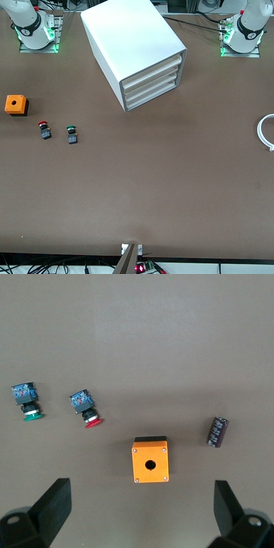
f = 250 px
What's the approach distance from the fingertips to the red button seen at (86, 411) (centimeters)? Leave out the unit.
35.8
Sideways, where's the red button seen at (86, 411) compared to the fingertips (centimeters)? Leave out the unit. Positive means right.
-14.3
